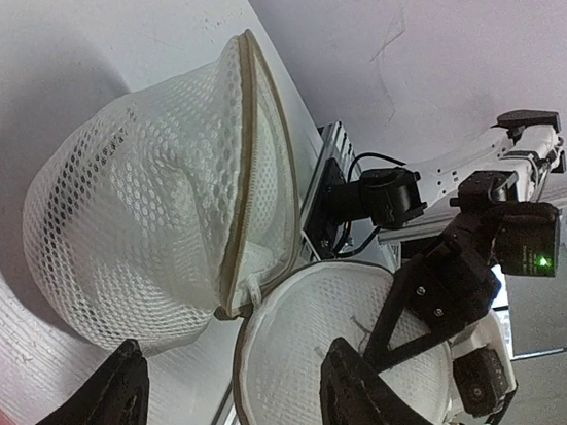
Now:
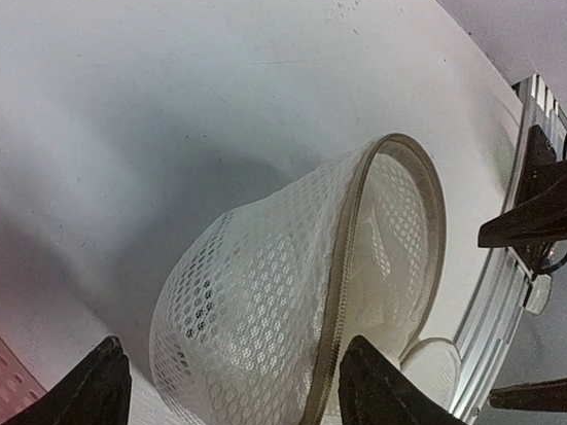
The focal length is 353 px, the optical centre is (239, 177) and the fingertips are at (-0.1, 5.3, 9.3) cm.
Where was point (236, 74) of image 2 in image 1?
[124, 34]
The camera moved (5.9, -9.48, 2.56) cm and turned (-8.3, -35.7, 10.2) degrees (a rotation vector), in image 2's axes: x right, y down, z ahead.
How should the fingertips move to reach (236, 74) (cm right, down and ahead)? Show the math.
In image 1: (124, 34)
Lens distortion: too large to triangulate
Depth by eye ≈ 27.3 cm
Right of the camera ≈ -0.3 cm
Down from the camera ≈ -8.2 cm
From the fingertips = (right, down, depth) - fingertips = (-0.3, -8.2, 27.3) - (-0.1, 5.3, 9.3) = (-0.2, -13.5, 18.0) cm
Between the fingers? no
